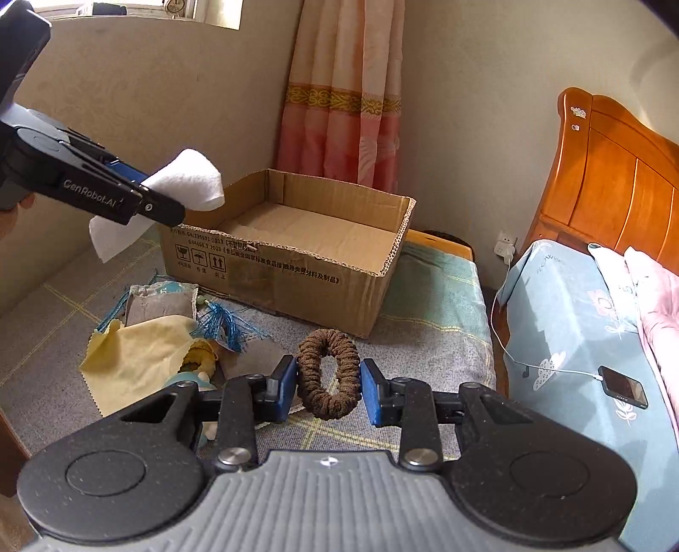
<question>Need depth of the yellow cloth at (136, 361) from the camera. I need it in cm. Return JSON.</question>
<answer>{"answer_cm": 23.6}</answer>
<question>which one is more distant the brown scrunchie at (309, 352) or the bed at (572, 322)
Return JSON.</question>
<answer>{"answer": "bed"}</answer>
<question>How far does the camera sit from the curtain at (339, 106), in cm? Return JSON.</question>
<answer>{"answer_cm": 77.0}</answer>
